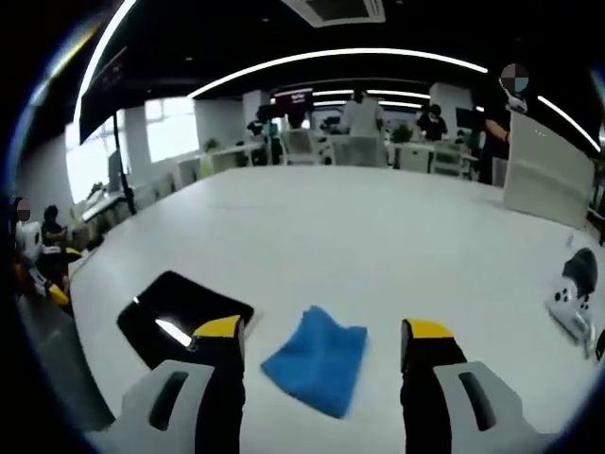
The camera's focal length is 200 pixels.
The camera sees the blue cleaning cloth at x=315, y=357 at a depth of 0.168 m.
In the depth comparison of point x=303, y=213 and point x=227, y=156, the closer one is point x=303, y=213.
Of point x=223, y=78 and point x=404, y=160, nearest the camera position is point x=404, y=160.
